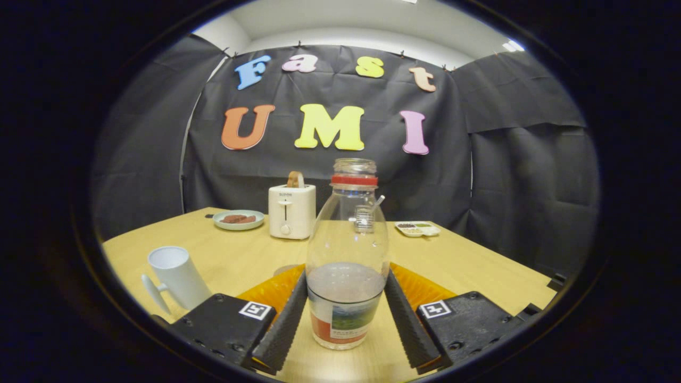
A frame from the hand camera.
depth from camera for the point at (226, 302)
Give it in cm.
About 5.9 cm.
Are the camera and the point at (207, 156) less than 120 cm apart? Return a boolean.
True
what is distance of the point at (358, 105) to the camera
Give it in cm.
About 82.2 cm.
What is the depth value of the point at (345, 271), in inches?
About 3.9 in.
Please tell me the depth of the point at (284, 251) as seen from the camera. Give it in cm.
About 39.3 cm.
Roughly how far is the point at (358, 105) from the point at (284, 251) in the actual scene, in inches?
About 34.4 in.
